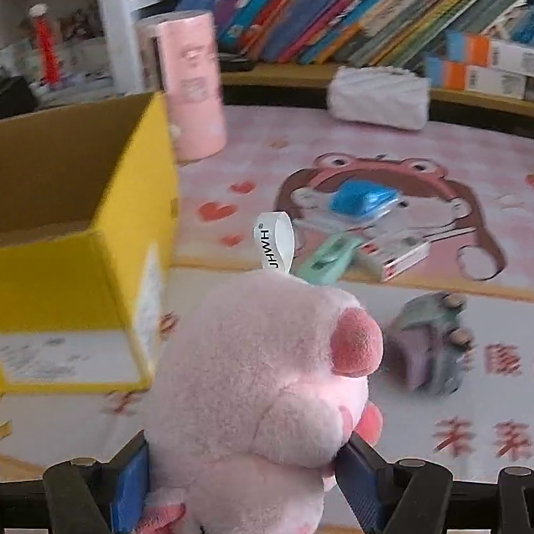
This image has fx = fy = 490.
Depth estimate for the blue stapler, please. (in cm) No need to be exact. Reply in plain English.

It's about 40 centimeters away.

Depth estimate for the pink plush pig, please. (in cm) No need to be exact. Reply in plain English.

It's about 12 centimeters away.

Depth estimate for the small box, please. (in cm) No need to be exact. Reply in plain English.

It's about 35 centimeters away.

Depth estimate for the pink mat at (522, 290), please. (in cm) No need to be exact. Reply in plain English.

It's about 34 centimeters away.

Depth estimate for the grey-purple toy car, please. (in cm) No need to be exact. Reply in plain English.

It's about 26 centimeters away.

Depth estimate for the pink canister, please. (in cm) No need to be exact. Reply in plain English.

It's about 46 centimeters away.

Let's figure out how wide the blue stapler is. (in cm) No need to be exact. Reply in plain English.

It's about 5 centimeters across.

Please compute the straight-line distance between the white pouch at (379, 94) and the pink plush pig at (262, 407). (in cm) No need to be exact. Reply in plain English.

That's roughly 53 centimeters.

